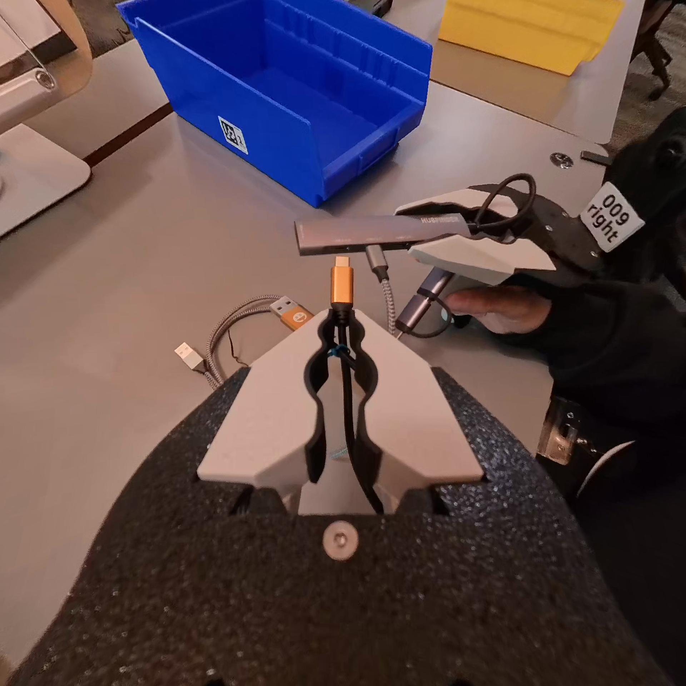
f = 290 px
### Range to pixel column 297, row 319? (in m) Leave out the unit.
0.290

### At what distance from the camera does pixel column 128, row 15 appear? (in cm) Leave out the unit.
31.5

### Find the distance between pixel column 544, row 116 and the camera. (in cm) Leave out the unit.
48.1

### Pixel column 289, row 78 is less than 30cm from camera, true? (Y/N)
N

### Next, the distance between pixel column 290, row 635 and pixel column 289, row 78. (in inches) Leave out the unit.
24.6

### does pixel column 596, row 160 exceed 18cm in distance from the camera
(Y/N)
Y

